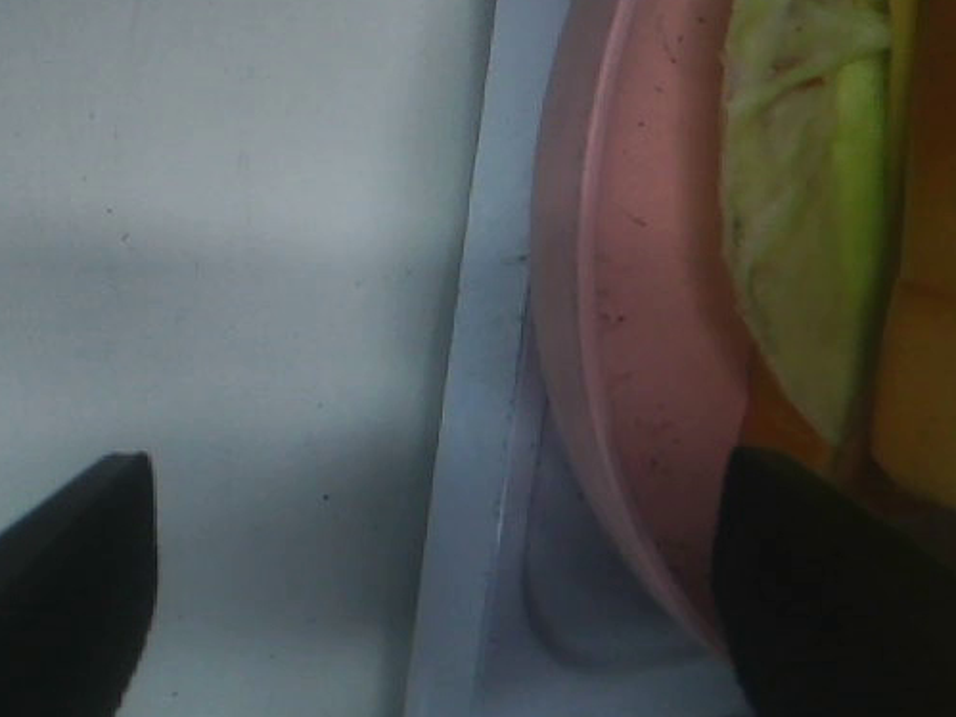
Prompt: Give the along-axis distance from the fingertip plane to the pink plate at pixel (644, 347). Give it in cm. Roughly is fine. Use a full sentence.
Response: The approach-axis offset between the TCP and the pink plate at pixel (644, 347) is 7 centimetres.

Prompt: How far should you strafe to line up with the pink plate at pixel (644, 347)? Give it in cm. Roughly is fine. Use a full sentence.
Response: Compared with the fingertips, the pink plate at pixel (644, 347) sits off to the side by 4 centimetres right.

